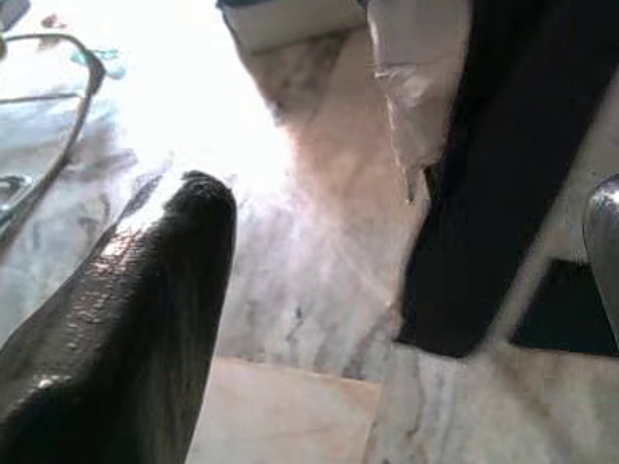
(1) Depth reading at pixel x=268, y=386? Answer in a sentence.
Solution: Measured from the camera, pixel x=268, y=386 is 91.7 centimeters away.
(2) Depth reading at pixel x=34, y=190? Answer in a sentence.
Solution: Measured from the camera, pixel x=34, y=190 is 131.6 centimeters away.
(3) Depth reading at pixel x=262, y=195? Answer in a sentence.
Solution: Measured from the camera, pixel x=262, y=195 is 115.5 centimeters away.
